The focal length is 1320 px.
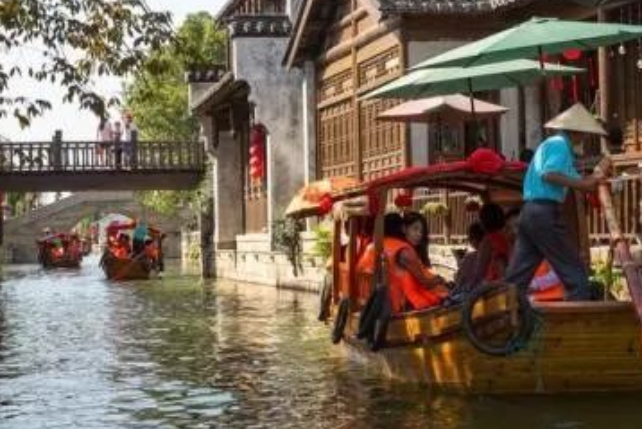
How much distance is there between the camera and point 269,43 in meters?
29.0

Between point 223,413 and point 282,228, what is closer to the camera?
point 223,413

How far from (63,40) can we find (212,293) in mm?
18072

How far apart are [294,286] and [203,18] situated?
24.5m

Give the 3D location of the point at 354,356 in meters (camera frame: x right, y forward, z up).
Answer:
(0.30, 11.90, -1.27)

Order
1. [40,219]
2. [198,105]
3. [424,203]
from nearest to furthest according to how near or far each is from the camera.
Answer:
[424,203] → [198,105] → [40,219]

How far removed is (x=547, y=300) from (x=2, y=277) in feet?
103

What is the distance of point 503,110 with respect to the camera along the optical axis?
52.8 ft

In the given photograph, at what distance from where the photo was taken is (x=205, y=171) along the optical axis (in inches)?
1603

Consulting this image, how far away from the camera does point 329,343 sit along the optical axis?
46.8 ft

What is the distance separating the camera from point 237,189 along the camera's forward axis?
117 ft

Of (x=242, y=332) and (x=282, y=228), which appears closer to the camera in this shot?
(x=242, y=332)

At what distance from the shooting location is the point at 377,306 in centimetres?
1029

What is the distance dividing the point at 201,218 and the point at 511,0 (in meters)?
21.8

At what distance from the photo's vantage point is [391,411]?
9059 mm

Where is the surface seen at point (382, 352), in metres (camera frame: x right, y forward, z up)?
(0.49, 10.55, -1.10)

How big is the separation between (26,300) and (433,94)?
533 inches

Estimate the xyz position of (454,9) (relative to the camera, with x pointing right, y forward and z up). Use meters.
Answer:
(1.95, 19.19, 2.98)

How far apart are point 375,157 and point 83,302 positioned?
247 inches

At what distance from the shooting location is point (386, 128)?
859 inches

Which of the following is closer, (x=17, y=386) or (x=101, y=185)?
(x=17, y=386)

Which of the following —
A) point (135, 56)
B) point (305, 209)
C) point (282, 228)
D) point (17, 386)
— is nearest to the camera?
point (135, 56)

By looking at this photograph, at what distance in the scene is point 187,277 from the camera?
3596 centimetres
